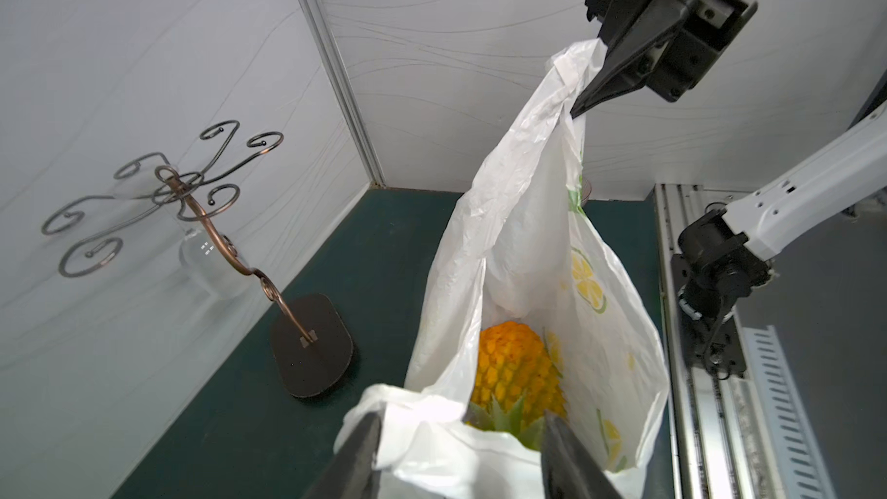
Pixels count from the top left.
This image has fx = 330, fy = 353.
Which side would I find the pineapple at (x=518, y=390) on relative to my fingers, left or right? Right
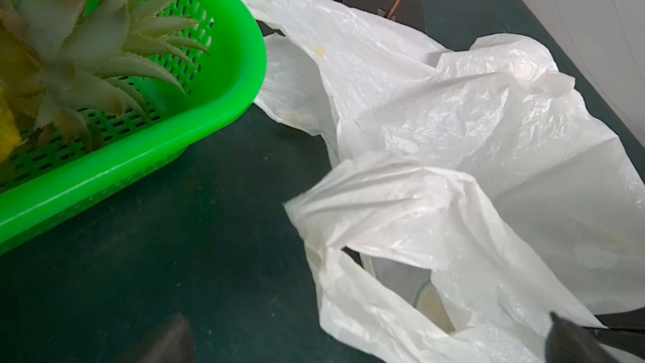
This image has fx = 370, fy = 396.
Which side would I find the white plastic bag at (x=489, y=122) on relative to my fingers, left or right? Right
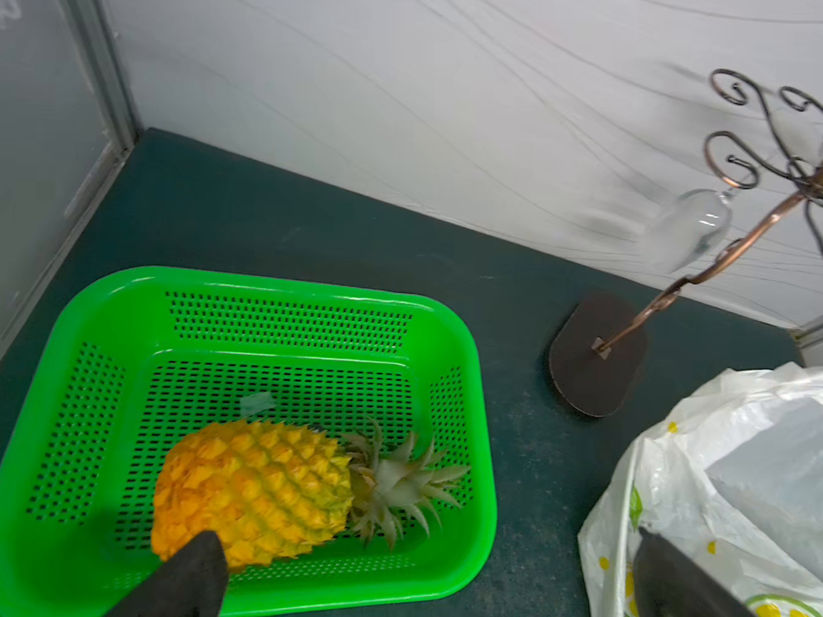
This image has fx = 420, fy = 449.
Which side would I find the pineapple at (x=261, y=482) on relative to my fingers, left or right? Left
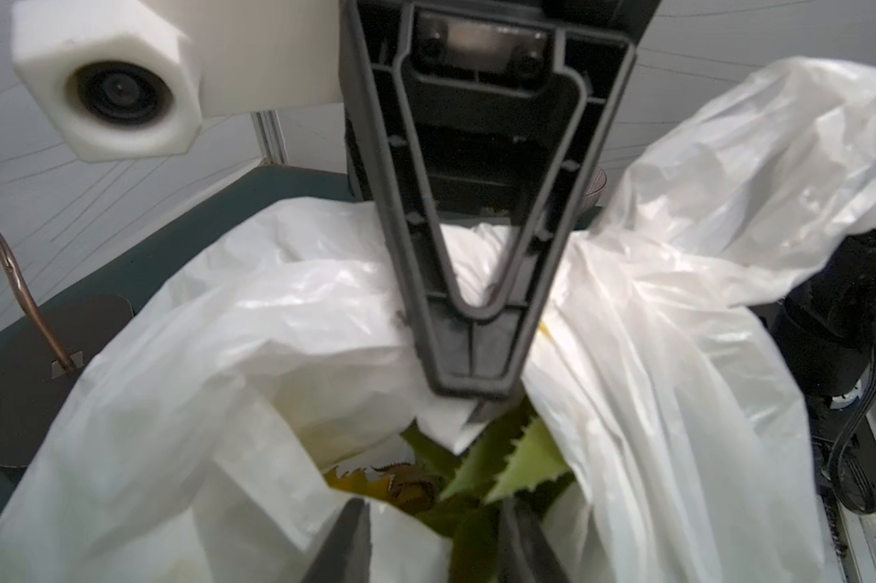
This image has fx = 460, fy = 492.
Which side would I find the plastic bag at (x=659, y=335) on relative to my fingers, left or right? Right
